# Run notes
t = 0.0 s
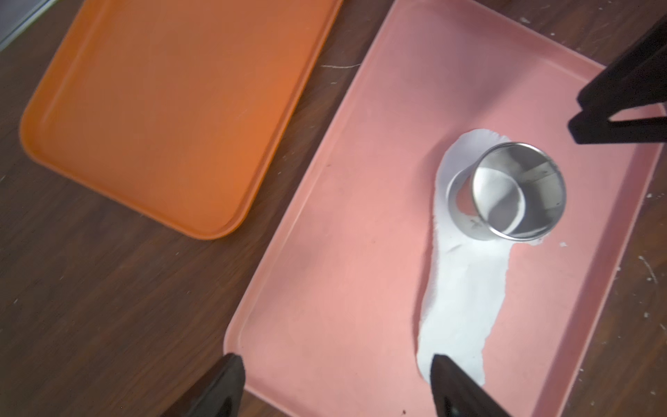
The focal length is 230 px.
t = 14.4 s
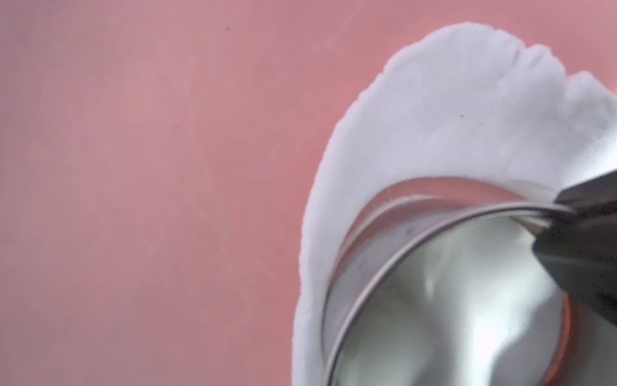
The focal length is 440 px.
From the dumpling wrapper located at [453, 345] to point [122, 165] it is 102 mm.
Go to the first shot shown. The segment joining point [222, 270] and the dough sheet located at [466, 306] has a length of 216 mm.
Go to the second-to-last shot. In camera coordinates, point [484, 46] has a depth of 233 mm.
